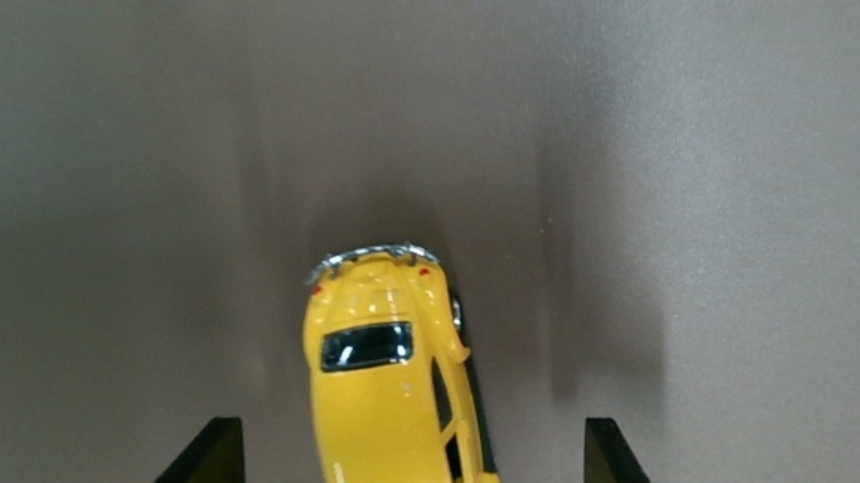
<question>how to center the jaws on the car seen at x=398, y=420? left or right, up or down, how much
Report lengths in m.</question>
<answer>0.002 metres left and 0.015 metres up</answer>
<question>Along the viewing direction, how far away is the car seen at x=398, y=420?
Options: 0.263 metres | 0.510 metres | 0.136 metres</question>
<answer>0.136 metres</answer>
